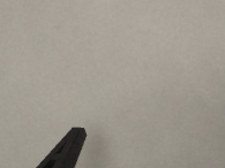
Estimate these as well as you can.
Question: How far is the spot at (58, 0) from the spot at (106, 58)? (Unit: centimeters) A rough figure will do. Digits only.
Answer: 3

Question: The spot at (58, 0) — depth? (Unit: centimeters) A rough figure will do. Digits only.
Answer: 16

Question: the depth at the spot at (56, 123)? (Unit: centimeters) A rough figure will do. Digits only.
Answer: 18

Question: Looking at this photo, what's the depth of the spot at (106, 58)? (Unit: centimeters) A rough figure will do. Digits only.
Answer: 16

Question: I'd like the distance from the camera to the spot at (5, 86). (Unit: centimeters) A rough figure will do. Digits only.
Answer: 18

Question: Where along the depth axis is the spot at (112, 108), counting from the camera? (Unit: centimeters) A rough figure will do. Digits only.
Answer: 17

